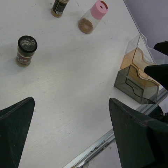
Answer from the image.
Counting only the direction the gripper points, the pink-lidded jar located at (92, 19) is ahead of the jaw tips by 37.1 cm.
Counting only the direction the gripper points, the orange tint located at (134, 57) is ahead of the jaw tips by 32.5 cm.
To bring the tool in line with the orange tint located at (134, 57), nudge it right.
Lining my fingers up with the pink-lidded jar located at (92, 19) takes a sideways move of 5.8 cm right.
